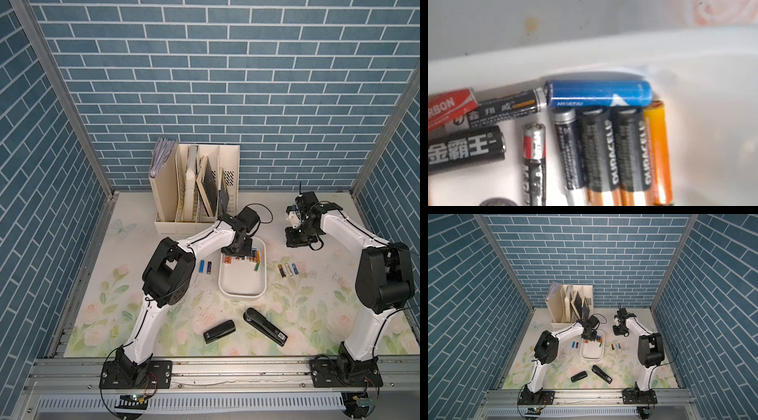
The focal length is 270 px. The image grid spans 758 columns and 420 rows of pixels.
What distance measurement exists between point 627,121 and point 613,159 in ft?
0.05

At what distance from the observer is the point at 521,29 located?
0.11m

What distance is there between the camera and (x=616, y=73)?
0.13 m

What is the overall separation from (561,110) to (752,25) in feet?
0.31

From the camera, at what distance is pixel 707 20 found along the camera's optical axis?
0.14 m

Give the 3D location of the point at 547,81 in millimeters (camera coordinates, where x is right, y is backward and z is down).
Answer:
(-19, -114, -8)

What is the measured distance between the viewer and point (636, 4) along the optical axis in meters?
0.12

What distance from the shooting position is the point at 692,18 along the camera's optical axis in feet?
0.45

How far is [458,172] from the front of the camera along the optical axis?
0.351ft

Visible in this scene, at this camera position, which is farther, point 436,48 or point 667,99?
point 667,99

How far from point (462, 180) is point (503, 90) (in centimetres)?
4.1

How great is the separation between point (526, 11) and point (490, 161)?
5.9cm

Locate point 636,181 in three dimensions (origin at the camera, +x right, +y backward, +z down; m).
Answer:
(0.016, -0.128, 0.030)

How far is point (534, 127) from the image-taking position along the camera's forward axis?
0.372 ft

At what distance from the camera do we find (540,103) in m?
0.11

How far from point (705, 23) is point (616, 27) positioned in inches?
1.59

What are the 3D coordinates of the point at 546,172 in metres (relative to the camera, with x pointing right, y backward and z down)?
(-0.021, -0.119, 0.028)

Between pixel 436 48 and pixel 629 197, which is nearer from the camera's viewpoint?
pixel 436 48

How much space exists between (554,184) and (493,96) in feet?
0.15

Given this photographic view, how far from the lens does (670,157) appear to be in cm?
14.8

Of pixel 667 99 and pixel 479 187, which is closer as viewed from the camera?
pixel 479 187
